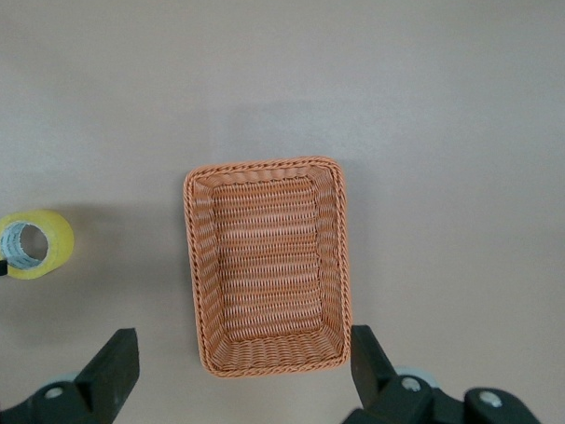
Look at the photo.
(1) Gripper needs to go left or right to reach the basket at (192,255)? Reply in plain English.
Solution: Left, as far as I can tell.
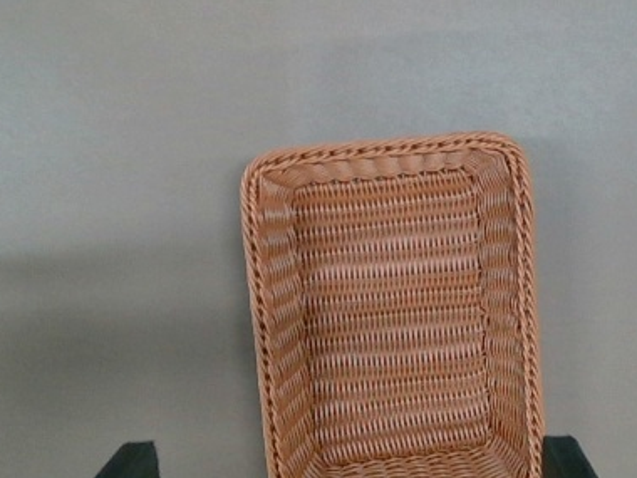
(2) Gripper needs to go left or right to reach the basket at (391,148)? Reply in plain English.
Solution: Right, as far as I can tell.
